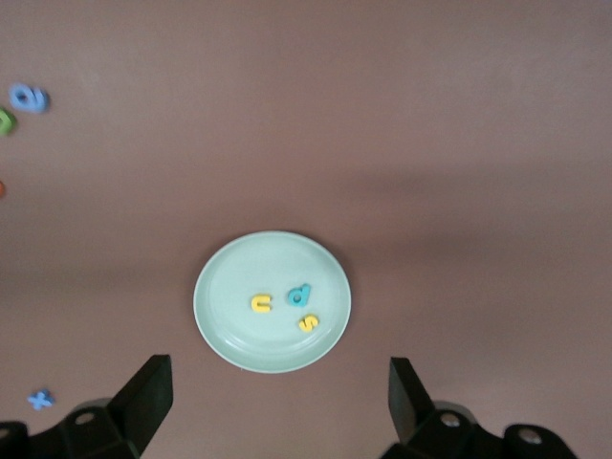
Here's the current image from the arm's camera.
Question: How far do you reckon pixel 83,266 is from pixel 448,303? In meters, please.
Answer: The distance is about 0.483 m.

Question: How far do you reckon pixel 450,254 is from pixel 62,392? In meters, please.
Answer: The distance is about 0.568 m.

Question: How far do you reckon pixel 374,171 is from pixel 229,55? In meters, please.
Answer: The distance is about 0.212 m.

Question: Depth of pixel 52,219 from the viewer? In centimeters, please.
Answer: 44.4 cm.

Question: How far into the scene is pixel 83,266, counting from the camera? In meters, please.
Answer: It's 0.463 m away.

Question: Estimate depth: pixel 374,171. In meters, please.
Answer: Its depth is about 0.454 m.

